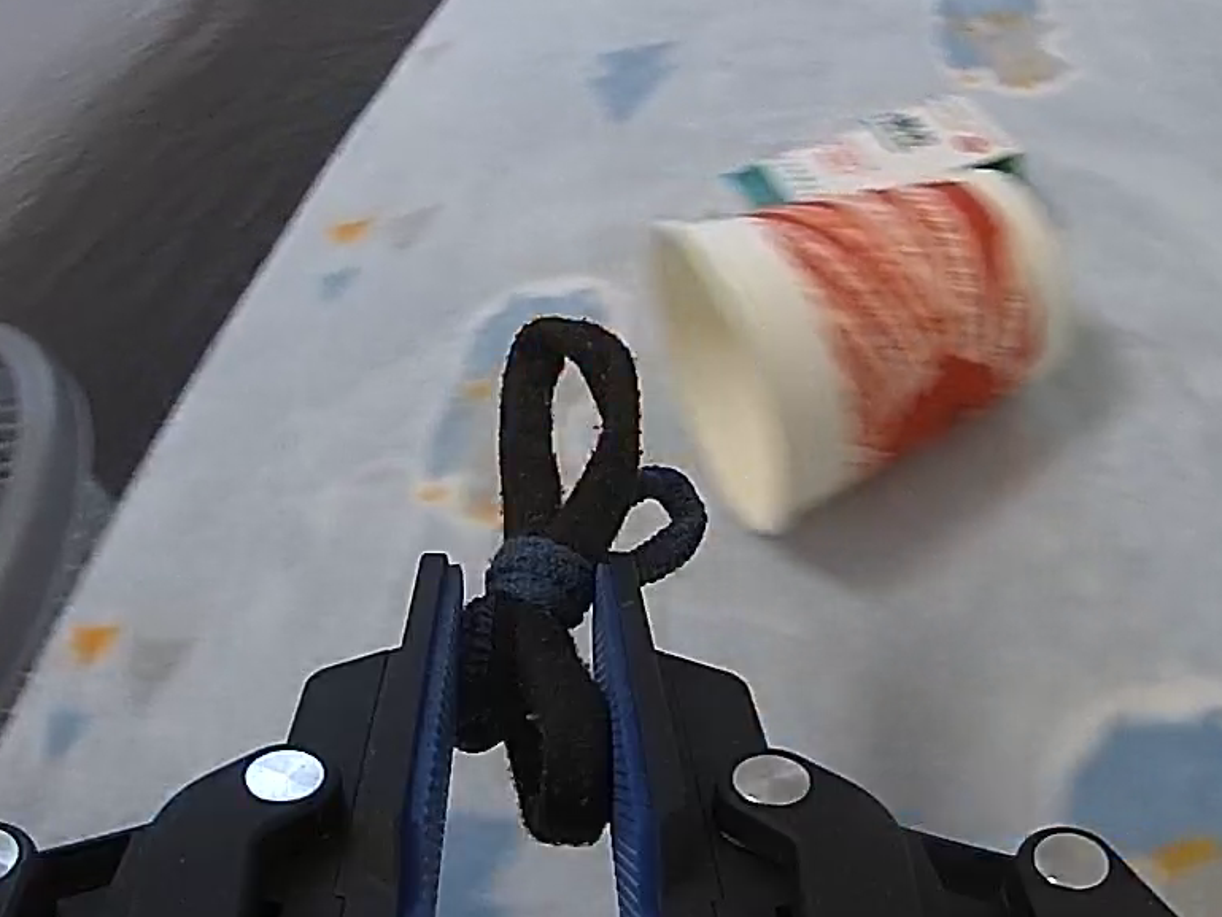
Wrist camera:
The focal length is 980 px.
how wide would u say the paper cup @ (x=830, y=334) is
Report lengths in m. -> 0.056
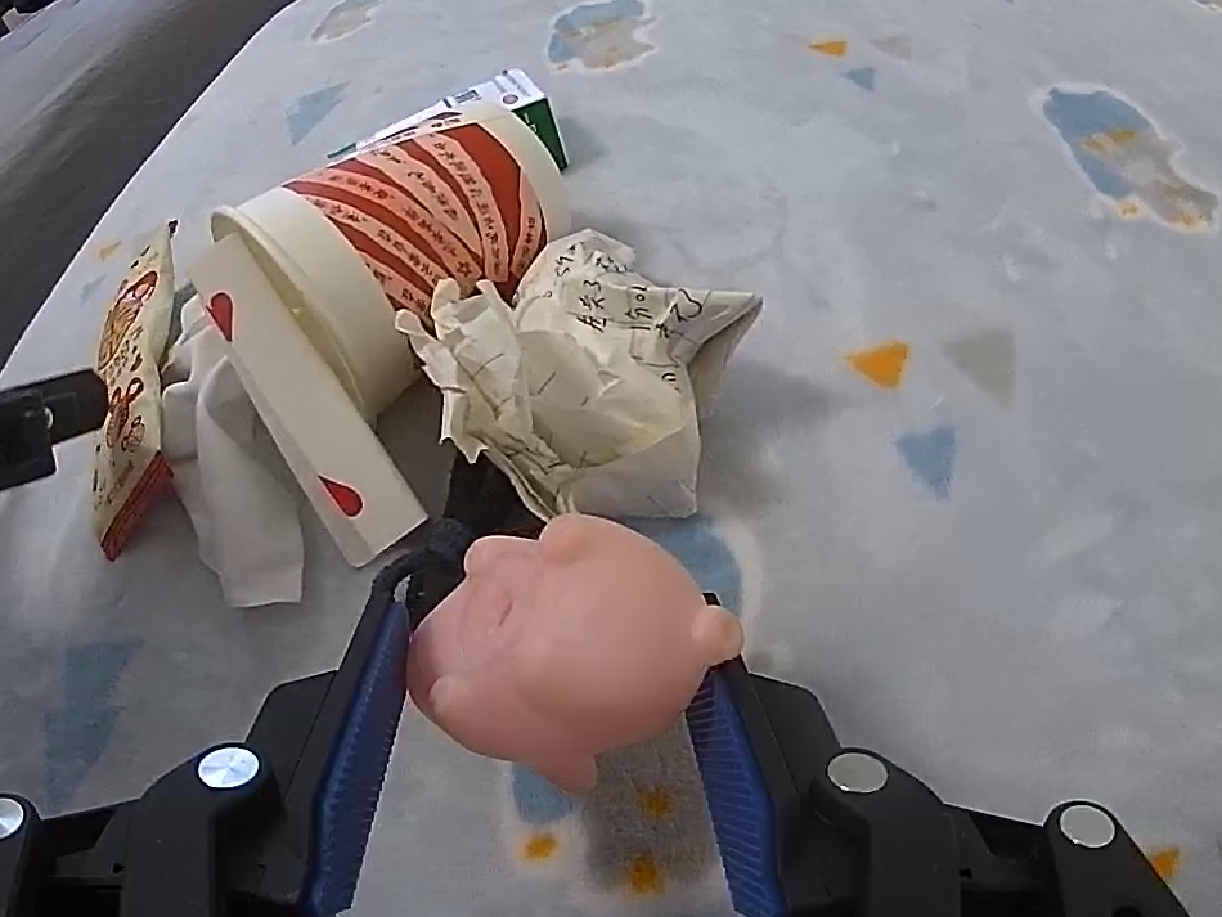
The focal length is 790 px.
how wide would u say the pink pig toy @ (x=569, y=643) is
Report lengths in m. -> 0.038
